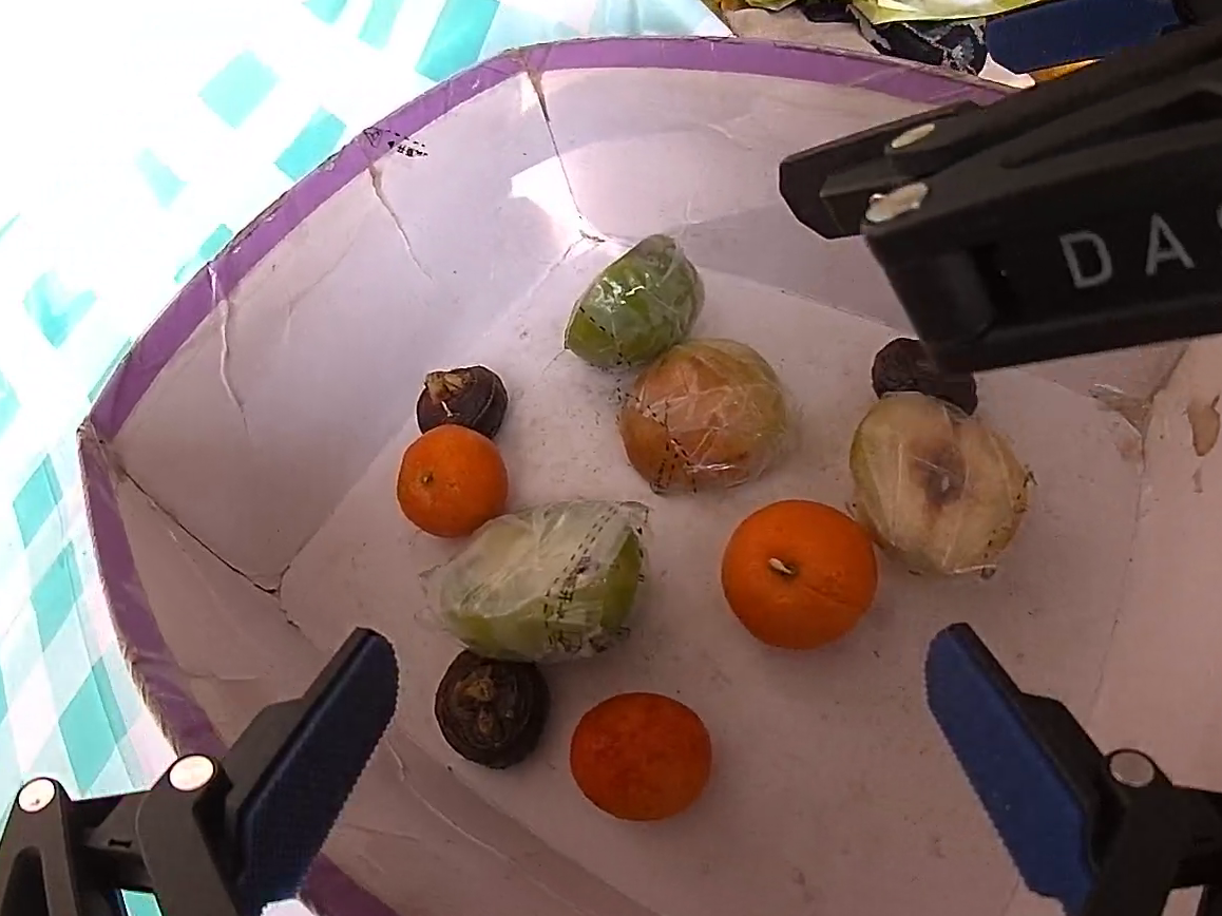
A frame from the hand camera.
The dark fruit at <493, 705> is the destination. Which way should the orange at <798, 571> be pushed: left or right?
a. right
b. left
-> b
Does the orange at <798, 571> have a width below 3 cm?
a. Yes
b. No
-> b
